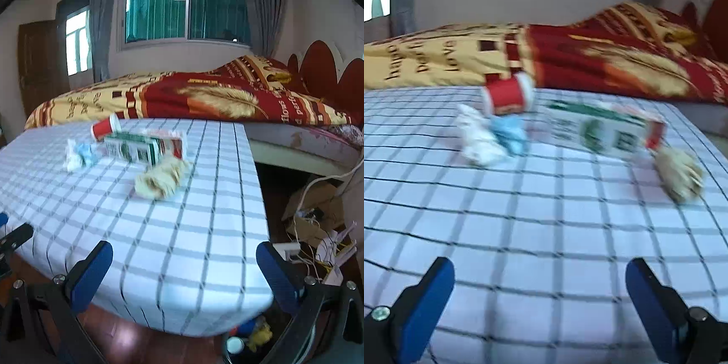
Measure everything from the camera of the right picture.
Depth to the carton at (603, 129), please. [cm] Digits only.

32.5

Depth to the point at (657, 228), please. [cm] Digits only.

23.7

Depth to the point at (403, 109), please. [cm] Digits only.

44.5

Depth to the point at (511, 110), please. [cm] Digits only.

42.0

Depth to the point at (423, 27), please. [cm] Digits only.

170.7

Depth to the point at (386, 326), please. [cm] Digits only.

6.1

